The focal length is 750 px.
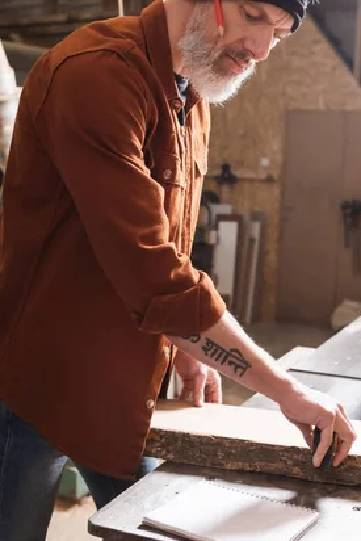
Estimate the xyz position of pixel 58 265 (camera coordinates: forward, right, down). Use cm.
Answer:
(121, -20, -1)

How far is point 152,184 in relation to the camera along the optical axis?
1098 mm

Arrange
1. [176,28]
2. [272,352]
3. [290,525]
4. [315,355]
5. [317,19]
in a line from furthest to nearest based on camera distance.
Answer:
1. [317,19]
2. [272,352]
3. [315,355]
4. [176,28]
5. [290,525]

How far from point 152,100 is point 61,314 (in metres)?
0.37

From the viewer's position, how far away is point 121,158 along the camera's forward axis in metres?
1.08

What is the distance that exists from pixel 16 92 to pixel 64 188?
6.56ft

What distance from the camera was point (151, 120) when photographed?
1.20 m

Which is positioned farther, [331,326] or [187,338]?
[331,326]

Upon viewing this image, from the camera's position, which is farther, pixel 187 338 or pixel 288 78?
pixel 288 78

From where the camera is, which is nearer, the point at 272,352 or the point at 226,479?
the point at 226,479

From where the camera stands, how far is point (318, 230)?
608 centimetres

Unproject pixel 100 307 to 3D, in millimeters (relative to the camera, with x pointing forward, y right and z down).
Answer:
(1219, -130, 61)

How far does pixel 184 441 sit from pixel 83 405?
18 centimetres

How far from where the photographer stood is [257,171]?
618 centimetres

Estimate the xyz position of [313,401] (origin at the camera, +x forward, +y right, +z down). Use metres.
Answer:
(1.13, 0.20, 0.20)

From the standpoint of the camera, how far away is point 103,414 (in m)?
1.23

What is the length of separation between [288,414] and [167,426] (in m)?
0.24

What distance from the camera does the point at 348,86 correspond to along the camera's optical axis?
5809 millimetres

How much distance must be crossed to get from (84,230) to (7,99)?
195cm

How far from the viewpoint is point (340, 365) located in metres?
2.12

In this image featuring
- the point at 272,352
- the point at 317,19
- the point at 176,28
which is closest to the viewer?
the point at 176,28

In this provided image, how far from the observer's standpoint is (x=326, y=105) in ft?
19.4

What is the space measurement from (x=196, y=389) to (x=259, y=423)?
21 centimetres
